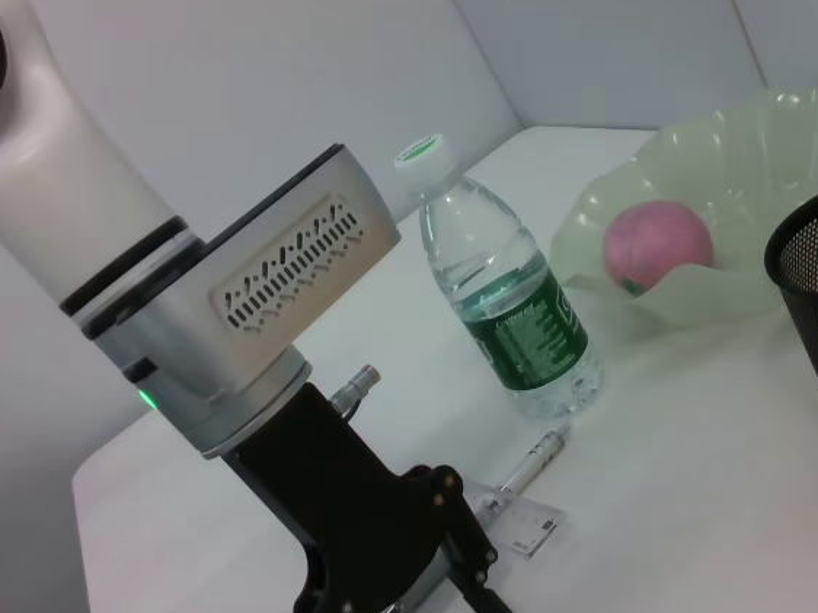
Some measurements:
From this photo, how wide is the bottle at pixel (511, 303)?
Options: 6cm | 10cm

6cm

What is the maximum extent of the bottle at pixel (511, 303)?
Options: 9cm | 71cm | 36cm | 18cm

18cm

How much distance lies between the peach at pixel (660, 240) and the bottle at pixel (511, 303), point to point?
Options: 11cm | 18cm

11cm

